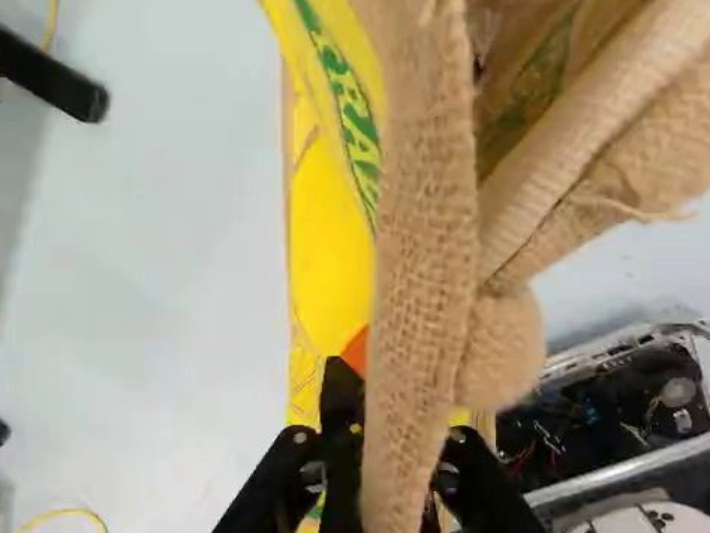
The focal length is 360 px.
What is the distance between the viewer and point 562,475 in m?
0.538

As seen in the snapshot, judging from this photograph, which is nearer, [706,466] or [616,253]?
[706,466]

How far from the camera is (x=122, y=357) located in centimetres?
82.6

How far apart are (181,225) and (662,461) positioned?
83.3 centimetres

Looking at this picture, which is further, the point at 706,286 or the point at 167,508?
the point at 167,508

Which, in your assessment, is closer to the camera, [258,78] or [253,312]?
[258,78]

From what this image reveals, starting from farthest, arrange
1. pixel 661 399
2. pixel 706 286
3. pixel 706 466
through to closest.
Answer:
pixel 706 286 → pixel 661 399 → pixel 706 466

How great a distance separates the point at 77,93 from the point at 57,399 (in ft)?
2.324

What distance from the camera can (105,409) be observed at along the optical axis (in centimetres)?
87.5

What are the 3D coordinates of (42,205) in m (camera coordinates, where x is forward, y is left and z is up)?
(0.746, 0.619, 0.119)

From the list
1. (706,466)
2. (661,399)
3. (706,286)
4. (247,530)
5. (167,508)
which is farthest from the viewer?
(167,508)

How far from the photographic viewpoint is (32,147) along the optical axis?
715mm

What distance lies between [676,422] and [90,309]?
114.2 cm

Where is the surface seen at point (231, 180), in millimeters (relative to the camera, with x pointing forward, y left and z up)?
(685, 227, 158)

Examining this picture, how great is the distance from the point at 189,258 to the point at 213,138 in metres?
0.238

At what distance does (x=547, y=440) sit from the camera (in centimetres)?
57.3

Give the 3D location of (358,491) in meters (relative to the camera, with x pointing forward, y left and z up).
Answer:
(0.102, -0.001, -0.067)

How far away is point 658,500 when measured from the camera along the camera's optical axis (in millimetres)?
347

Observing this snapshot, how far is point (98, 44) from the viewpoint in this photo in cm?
64.8

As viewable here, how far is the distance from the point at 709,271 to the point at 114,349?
1.241 meters

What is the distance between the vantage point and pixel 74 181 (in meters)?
0.724

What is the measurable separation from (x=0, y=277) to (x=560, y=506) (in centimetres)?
112.7

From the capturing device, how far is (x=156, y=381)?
83.5 centimetres
